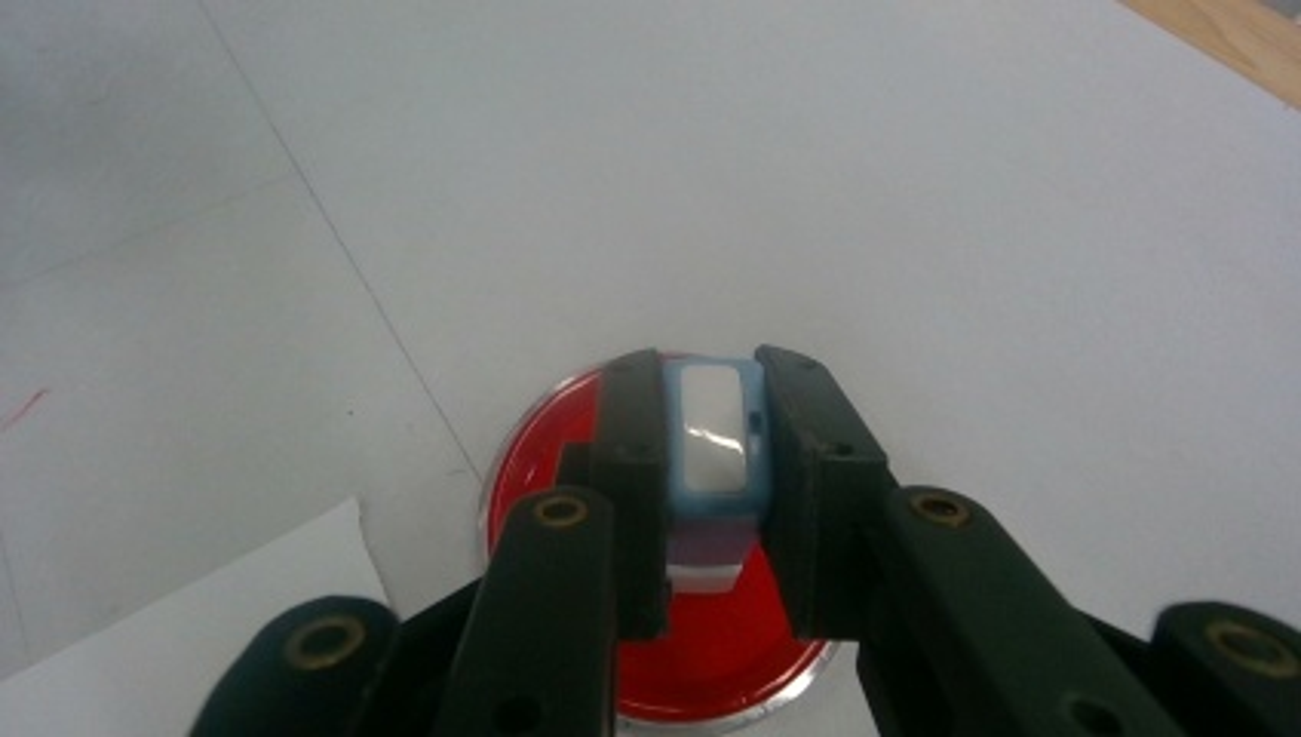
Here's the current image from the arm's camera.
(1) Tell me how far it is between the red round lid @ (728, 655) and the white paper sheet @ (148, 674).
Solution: The segment joining the red round lid @ (728, 655) and the white paper sheet @ (148, 674) has a length of 115 mm.
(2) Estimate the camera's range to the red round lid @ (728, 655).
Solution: The red round lid @ (728, 655) appears at a camera distance of 126 mm.
